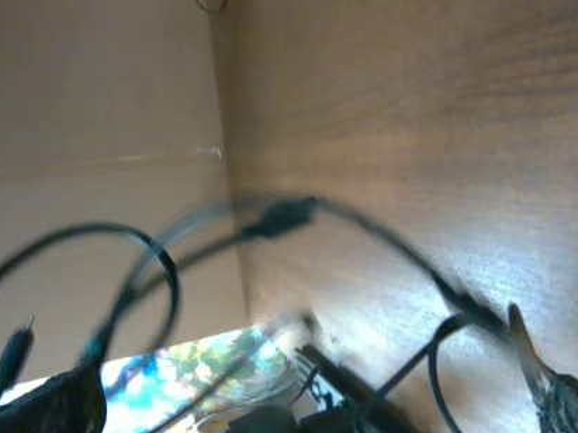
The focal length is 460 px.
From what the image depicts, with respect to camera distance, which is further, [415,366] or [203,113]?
[203,113]

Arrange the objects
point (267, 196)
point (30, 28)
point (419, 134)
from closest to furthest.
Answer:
point (419, 134) → point (267, 196) → point (30, 28)

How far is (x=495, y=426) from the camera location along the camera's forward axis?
347 mm

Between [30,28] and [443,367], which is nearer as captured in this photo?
[443,367]

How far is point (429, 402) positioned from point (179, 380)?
237.7cm

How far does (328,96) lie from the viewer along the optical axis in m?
0.531

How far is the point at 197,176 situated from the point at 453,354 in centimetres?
72.6

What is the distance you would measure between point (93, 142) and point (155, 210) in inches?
6.80

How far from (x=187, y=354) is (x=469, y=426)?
238.1cm

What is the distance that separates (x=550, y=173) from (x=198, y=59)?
2.743ft

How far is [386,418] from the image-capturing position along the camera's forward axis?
1.629 feet

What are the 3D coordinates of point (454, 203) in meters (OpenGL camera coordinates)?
(0.134, 0.011, -0.357)

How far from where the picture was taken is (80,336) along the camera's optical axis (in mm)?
940

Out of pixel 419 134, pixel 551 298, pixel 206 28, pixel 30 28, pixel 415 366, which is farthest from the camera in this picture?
pixel 206 28

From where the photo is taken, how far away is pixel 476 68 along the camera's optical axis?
317mm

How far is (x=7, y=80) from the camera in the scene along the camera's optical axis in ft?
2.791

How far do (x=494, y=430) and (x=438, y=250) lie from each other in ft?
0.498

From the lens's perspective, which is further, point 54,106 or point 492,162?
point 54,106

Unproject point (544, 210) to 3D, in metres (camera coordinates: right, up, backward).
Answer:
(0.164, 0.004, -0.278)

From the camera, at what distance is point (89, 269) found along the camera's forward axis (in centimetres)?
93.4

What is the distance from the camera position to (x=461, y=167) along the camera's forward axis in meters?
0.343

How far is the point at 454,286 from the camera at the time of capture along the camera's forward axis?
37.1 cm

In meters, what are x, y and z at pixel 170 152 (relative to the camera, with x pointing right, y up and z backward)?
(-0.241, 0.132, -0.970)
